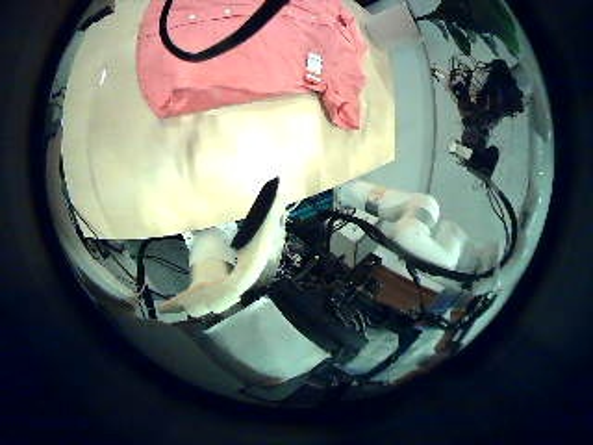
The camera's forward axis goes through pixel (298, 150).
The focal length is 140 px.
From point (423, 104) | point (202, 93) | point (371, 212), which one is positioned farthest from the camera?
point (423, 104)

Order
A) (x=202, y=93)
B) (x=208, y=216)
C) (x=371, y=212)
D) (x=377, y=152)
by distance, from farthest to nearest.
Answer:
(x=377, y=152)
(x=371, y=212)
(x=208, y=216)
(x=202, y=93)

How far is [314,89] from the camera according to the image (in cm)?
31.5

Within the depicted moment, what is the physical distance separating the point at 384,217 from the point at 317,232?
0.24 metres

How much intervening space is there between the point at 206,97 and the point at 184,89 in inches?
1.46

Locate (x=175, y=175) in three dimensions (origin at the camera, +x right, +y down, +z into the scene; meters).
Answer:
(-0.221, 0.045, 0.196)

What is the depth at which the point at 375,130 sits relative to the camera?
50.3cm

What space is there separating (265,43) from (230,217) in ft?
1.25

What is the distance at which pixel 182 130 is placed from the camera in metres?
0.20

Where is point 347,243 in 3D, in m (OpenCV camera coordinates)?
(0.412, 0.789, 1.005)

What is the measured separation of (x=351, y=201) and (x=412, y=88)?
98.3 centimetres

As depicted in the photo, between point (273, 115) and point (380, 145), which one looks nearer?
point (273, 115)

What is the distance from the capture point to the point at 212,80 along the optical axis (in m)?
0.21

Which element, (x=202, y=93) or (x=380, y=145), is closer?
(x=202, y=93)

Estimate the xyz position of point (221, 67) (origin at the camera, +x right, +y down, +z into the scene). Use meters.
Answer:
(-0.144, -0.155, 0.217)

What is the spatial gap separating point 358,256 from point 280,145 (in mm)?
1305

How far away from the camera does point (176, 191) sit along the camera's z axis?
0.651 ft

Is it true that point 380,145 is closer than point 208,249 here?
No

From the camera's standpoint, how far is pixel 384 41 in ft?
1.42

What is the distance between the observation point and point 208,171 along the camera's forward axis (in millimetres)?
230

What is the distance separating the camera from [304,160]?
1.123 feet

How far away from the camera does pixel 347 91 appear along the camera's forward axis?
383mm

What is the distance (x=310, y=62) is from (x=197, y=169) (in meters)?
0.35
